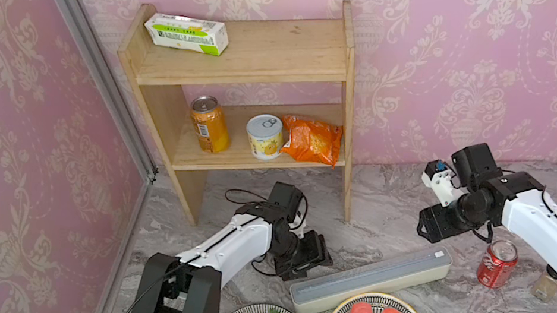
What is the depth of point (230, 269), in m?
0.605
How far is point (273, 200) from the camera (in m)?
0.801
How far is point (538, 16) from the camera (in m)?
0.924
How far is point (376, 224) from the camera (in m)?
1.112
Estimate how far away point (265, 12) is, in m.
0.923
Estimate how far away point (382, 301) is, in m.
0.942
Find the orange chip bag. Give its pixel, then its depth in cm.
(307, 142), 92.2 cm
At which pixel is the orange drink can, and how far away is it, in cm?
(210, 120), 88.5 cm
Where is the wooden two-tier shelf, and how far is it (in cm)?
(302, 51), 83.4 cm
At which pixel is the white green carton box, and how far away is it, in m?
(211, 37), 0.790 m
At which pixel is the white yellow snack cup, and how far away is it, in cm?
(265, 130), 92.5 cm
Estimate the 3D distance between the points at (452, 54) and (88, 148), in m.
0.841
